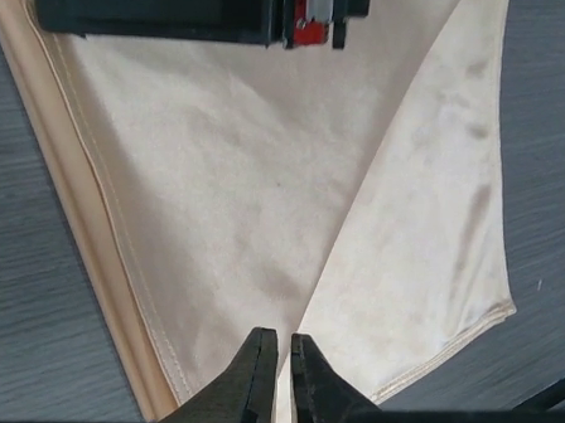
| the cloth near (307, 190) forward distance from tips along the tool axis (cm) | 10 |
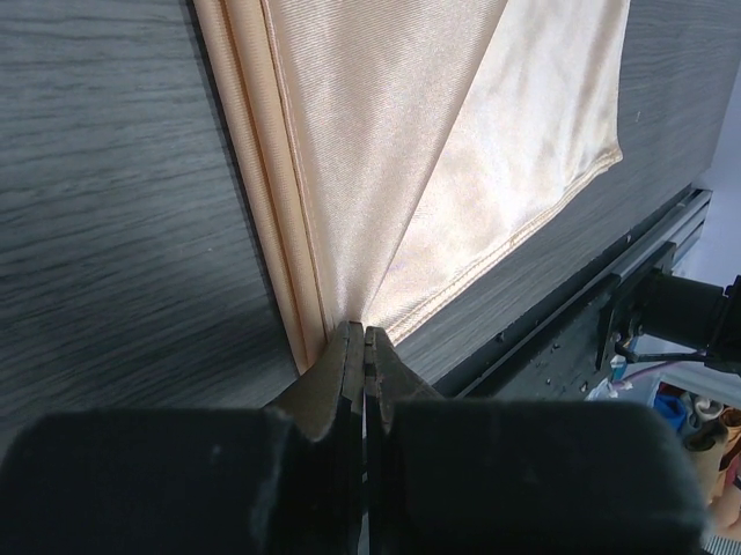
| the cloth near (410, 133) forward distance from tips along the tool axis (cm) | 5 |
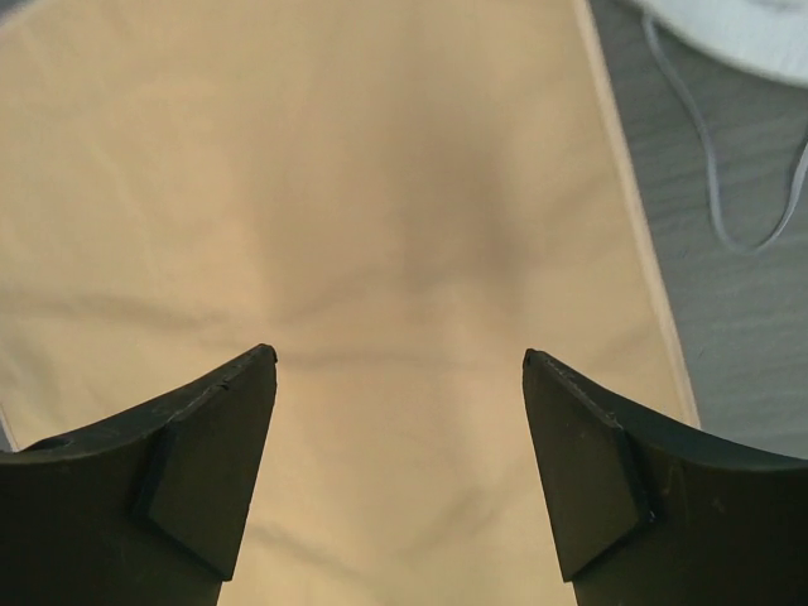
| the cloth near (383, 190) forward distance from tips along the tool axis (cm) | 14 |
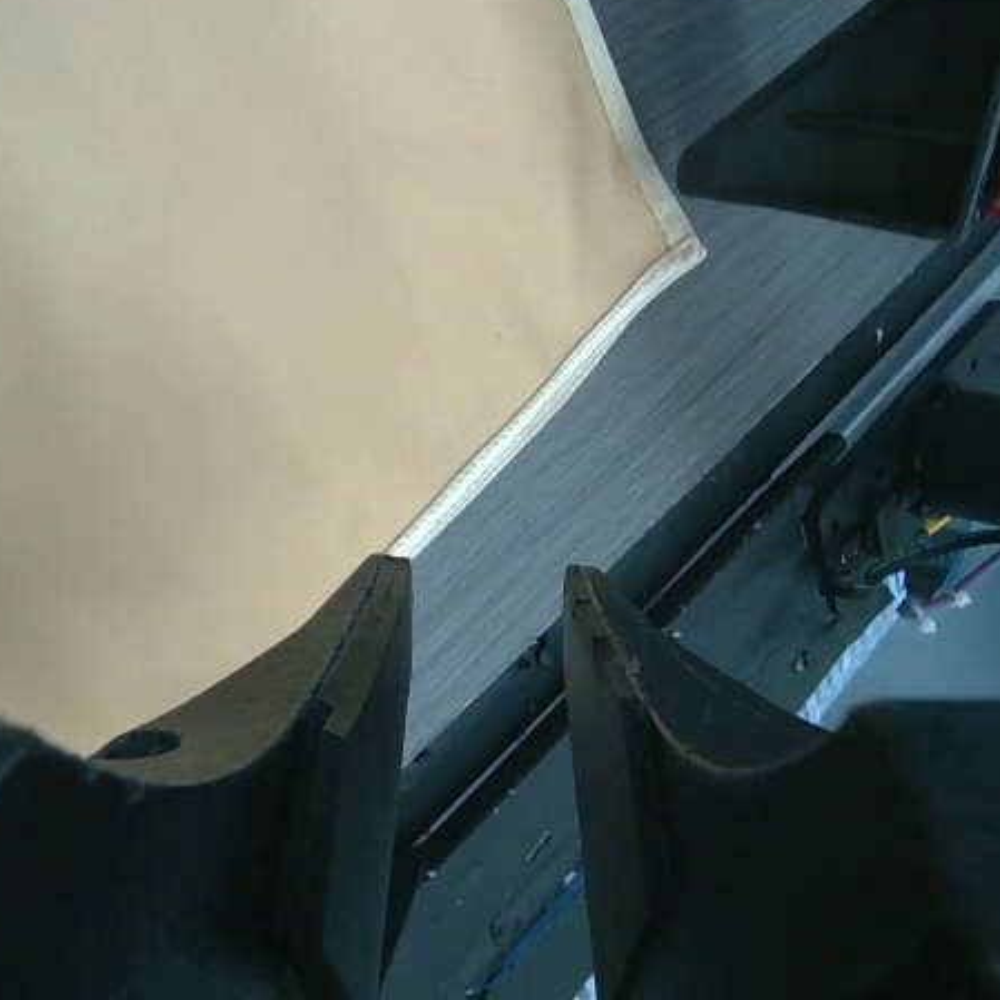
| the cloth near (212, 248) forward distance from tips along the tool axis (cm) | 9 |
